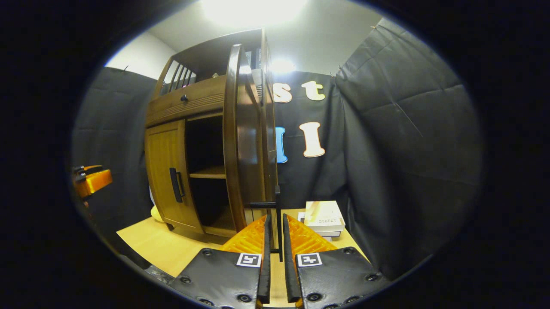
(1) the spot at (329, 100) or the spot at (374, 191) nearer to camera
Solution: spot at (374, 191)
(2) the spot at (194, 113) or the spot at (287, 120) nearer to camera
Solution: spot at (194, 113)
(3) the spot at (374, 123) or the spot at (159, 128) nearer to camera
Solution: spot at (159, 128)
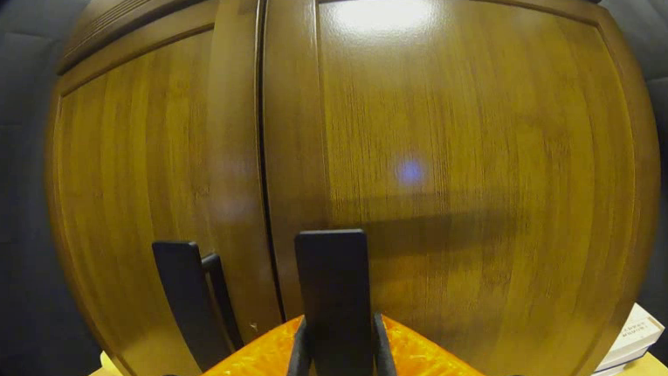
(4) the spot at (451, 245) or the spot at (136, 248) nearer to camera
Solution: spot at (451, 245)
(5) the spot at (122, 289) or the spot at (414, 214) nearer to camera
Solution: spot at (414, 214)
